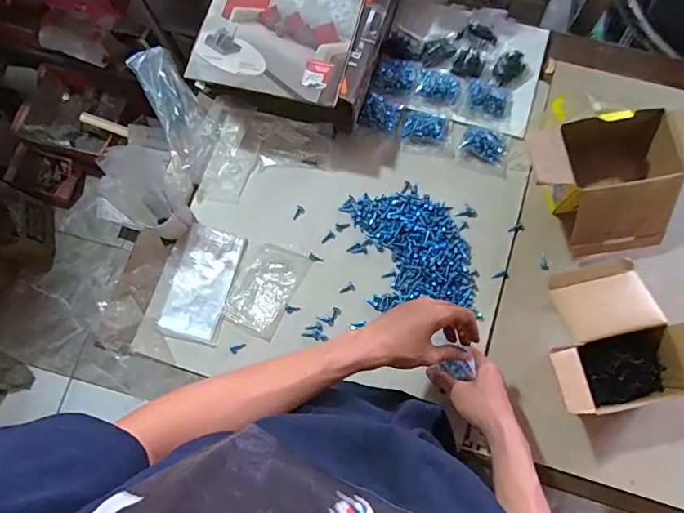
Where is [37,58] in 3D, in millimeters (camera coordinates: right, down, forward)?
(-933, -608, 1486)

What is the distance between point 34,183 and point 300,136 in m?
1.239

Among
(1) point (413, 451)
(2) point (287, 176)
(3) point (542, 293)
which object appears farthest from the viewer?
(2) point (287, 176)

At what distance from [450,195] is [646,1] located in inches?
22.59

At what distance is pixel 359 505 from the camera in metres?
0.297

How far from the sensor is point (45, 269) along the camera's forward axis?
150.9 centimetres

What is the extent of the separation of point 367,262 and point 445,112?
0.265 m

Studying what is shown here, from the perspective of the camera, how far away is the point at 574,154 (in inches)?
28.36

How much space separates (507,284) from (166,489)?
54.5 centimetres

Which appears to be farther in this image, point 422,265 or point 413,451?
point 422,265

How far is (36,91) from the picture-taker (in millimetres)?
1513

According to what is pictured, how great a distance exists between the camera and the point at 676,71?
0.792 meters

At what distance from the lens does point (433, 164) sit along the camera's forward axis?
0.710m

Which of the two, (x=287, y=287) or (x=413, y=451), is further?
(x=287, y=287)

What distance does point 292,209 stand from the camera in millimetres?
710

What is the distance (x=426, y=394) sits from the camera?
0.650 meters

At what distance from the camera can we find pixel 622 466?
1.994 ft

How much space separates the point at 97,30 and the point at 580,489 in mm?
1532

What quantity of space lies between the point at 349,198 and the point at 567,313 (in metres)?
0.337

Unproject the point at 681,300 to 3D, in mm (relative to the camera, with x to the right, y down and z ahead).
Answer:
(462, 60, 631)

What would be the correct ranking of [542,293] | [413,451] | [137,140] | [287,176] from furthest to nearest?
[137,140] > [287,176] > [542,293] > [413,451]

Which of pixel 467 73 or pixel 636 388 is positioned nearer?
pixel 636 388

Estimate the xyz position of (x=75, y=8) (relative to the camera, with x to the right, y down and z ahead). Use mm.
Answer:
(-712, -664, 1294)
